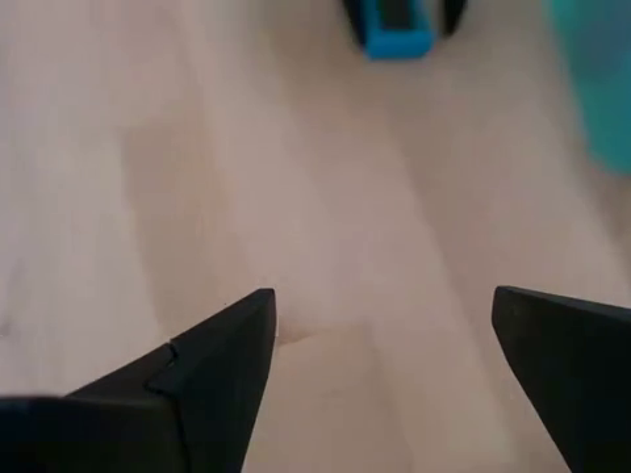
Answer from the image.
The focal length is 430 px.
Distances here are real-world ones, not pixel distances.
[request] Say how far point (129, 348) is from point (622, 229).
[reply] About 26.1 cm.
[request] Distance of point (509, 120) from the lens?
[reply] About 23.7 cm.
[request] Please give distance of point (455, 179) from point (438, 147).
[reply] About 2.0 cm.
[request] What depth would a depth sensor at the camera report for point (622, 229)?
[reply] About 22.1 cm.
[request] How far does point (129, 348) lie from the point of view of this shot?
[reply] About 20.4 cm.
